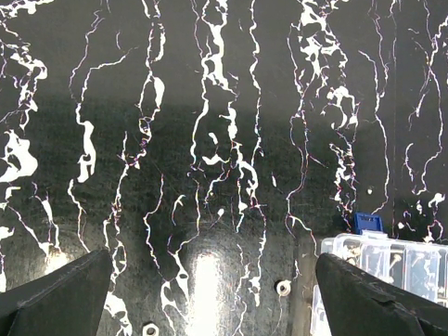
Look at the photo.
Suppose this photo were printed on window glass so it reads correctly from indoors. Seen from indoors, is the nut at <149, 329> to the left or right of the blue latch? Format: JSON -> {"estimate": "left"}
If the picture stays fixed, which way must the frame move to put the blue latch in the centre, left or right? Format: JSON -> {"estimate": "right"}
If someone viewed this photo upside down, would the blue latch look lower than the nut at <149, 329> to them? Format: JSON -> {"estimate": "yes"}
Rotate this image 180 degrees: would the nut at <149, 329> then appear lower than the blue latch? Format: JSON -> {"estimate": "no"}
